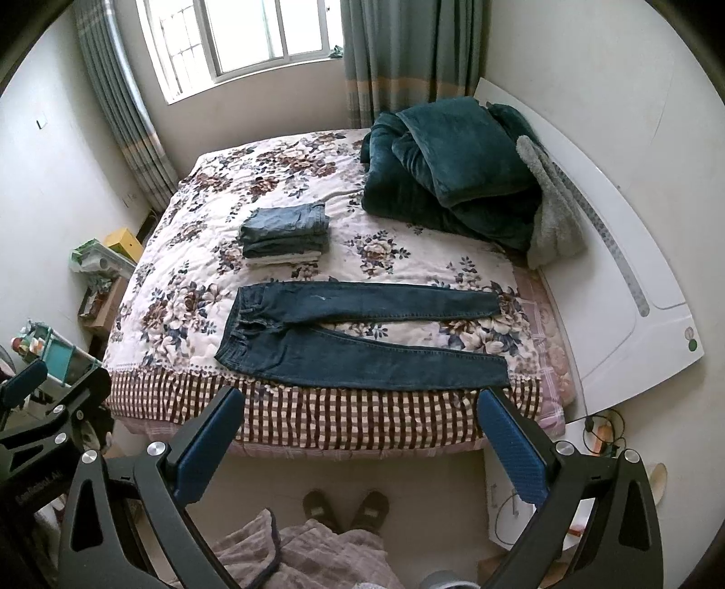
pixel (270, 264) or pixel (313, 142) nearer to camera
Answer in a sentence.
=> Out of pixel (270, 264) and pixel (313, 142), closest to the camera is pixel (270, 264).
Find out if pixel (408, 240) is farther than 50 cm from the camera
=> yes
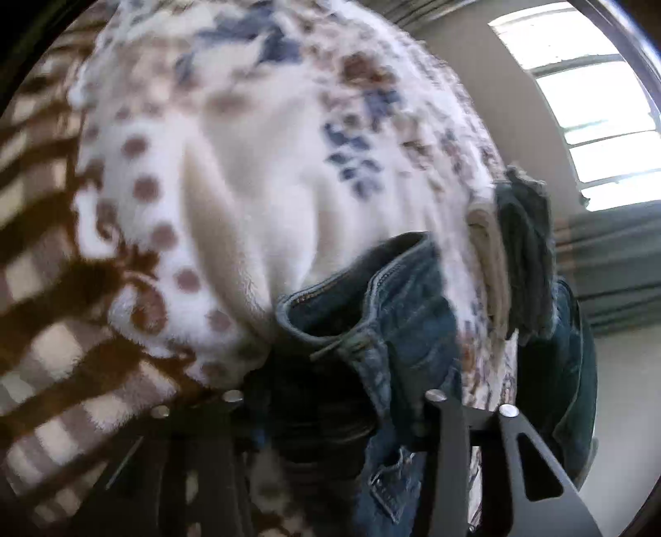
pixel (505, 282) or pixel (196, 252) nearer to camera
Answer in a sentence.
=> Out of pixel (505, 282) and pixel (196, 252), closest to the camera is pixel (196, 252).
Find out if pixel (149, 165) is farther than 20 cm from the camera
=> no
